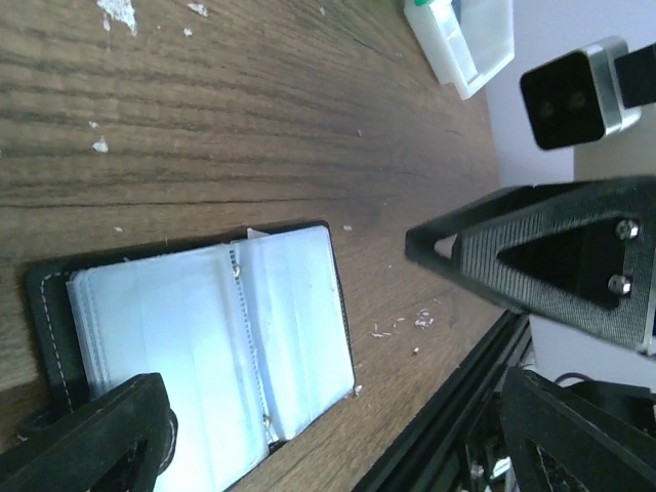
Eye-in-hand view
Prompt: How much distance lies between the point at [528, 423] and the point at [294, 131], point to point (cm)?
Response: A straight line from the point at [528, 423] to the point at [294, 131] would be 19.7 cm long.

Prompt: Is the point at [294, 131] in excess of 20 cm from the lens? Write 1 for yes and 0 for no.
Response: 1

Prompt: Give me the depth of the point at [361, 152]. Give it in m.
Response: The camera is separated from the point at [361, 152] by 0.297 m.

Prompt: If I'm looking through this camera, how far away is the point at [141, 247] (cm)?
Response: The depth of the point at [141, 247] is 15.2 cm.

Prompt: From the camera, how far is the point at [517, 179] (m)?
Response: The point at [517, 179] is at a depth of 0.688 m.

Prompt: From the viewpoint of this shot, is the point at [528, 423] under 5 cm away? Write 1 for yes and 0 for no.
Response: 0

